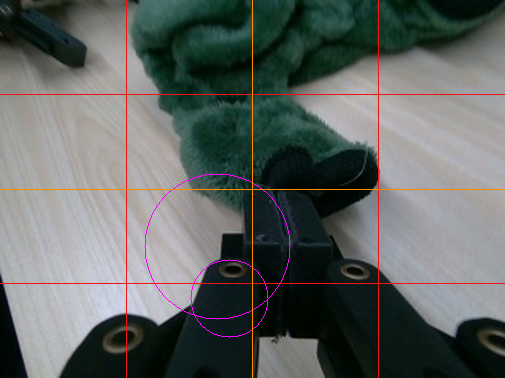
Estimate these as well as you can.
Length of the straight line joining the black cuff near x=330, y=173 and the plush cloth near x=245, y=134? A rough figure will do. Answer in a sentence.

Going straight from the black cuff near x=330, y=173 to the plush cloth near x=245, y=134 covers 4 cm.

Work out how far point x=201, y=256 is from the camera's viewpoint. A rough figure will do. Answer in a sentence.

Point x=201, y=256 appears at a camera distance of 15 cm.

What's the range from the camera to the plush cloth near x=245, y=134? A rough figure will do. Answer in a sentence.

From the look of it, the plush cloth near x=245, y=134 is 13 cm from the camera.

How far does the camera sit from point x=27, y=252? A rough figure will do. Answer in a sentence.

The depth at point x=27, y=252 is 16 cm.

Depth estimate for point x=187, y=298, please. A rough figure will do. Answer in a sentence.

From the lens, point x=187, y=298 is about 14 cm away.

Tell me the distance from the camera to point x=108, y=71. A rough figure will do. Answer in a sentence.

The depth at point x=108, y=71 is 23 cm.

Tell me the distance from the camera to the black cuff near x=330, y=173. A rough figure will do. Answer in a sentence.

Relative to the camera, the black cuff near x=330, y=173 sits at a depth of 11 cm.

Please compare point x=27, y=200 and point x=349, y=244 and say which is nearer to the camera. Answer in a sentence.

Point x=27, y=200 and point x=349, y=244 differ in depth, and the closer of them is point x=349, y=244.

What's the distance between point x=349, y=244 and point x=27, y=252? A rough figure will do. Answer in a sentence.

From point x=349, y=244 to point x=27, y=252 it is 15 cm.

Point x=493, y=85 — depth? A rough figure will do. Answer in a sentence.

Along the camera's viewing axis, point x=493, y=85 is 17 cm out.

